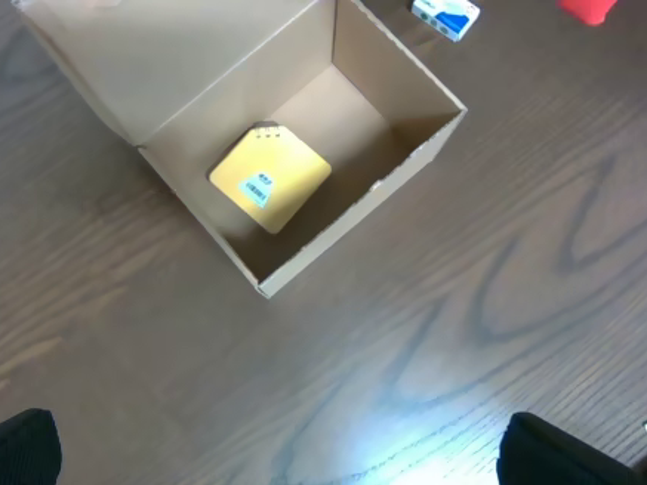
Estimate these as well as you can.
### how do i move the hand so it points straight at the box at (187, 68), left/right and up/down
A) left 64 mm, then up 48 mm
B) left 64 mm, then down 48 mm
C) right 64 mm, then down 48 mm
D) right 64 mm, then up 48 mm
A) left 64 mm, then up 48 mm

### How far to go forward till I'm level with the box at (187, 68)?
A) 184 mm
B) 110 mm
C) 308 mm
D) 514 mm
C) 308 mm

